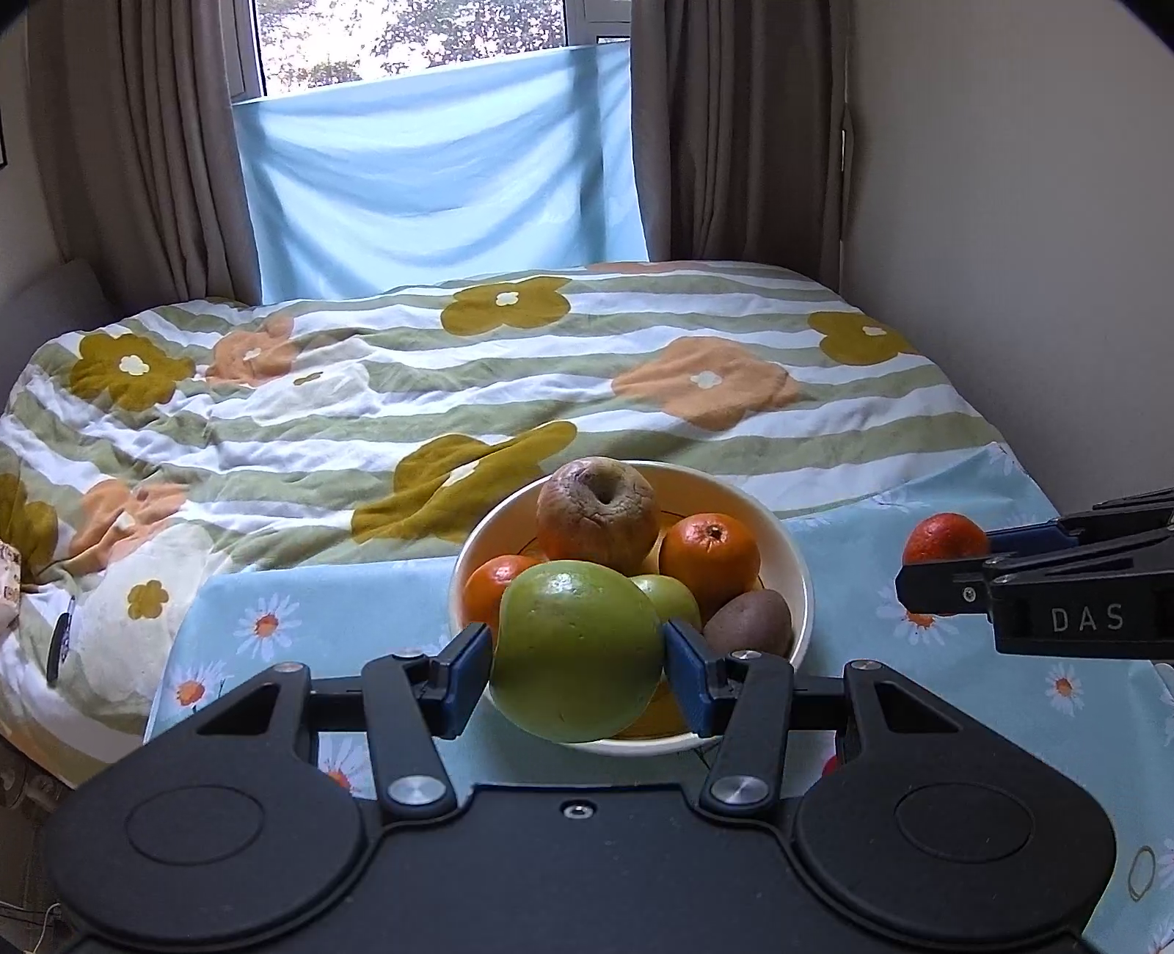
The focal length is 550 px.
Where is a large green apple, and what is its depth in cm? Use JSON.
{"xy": [580, 647], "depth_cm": 12.9}
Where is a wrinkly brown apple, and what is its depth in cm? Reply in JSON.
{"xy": [596, 508], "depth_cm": 28.9}
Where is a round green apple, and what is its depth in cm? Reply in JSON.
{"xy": [670, 594], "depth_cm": 25.6}
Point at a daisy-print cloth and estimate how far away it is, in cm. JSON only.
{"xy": [853, 555], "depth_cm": 33.5}
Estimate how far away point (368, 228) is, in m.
1.303
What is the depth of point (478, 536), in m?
0.320
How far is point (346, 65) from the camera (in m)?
1.000
